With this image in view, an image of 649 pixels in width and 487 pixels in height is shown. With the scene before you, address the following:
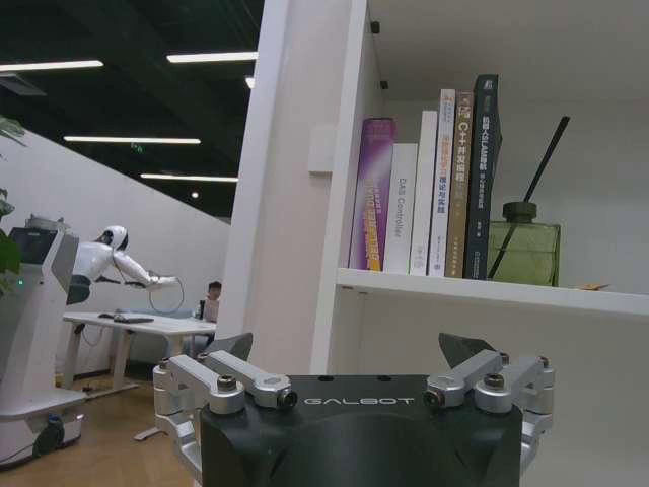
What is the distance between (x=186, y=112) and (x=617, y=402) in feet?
18.307

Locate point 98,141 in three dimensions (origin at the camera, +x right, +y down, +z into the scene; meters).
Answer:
(-3.685, -1.754, 6.519)

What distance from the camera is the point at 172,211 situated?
4.884 metres

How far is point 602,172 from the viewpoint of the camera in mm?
600

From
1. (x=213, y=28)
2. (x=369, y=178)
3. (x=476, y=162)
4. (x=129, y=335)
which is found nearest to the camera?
(x=476, y=162)

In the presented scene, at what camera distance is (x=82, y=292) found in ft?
7.924

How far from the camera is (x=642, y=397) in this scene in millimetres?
549

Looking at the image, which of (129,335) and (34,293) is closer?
(34,293)

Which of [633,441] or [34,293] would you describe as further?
[34,293]

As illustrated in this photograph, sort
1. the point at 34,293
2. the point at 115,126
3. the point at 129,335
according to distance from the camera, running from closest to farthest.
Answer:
the point at 34,293, the point at 129,335, the point at 115,126

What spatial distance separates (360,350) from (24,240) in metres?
2.263

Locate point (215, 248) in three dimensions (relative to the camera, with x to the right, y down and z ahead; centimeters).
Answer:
(-153.4, -0.2, 567.9)

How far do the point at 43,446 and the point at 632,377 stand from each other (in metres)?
2.679

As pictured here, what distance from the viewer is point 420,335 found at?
624 mm

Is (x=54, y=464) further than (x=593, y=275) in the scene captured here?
Yes

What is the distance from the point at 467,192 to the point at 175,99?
5235 millimetres

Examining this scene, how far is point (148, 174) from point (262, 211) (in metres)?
6.617

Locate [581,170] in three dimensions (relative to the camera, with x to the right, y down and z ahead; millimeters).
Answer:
(399, -119, 607)

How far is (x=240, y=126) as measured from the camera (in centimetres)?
591.2

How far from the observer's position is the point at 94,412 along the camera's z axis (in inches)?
114.88

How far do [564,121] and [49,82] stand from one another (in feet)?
21.780

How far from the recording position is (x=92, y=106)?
5.906 metres

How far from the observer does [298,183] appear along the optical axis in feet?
2.367
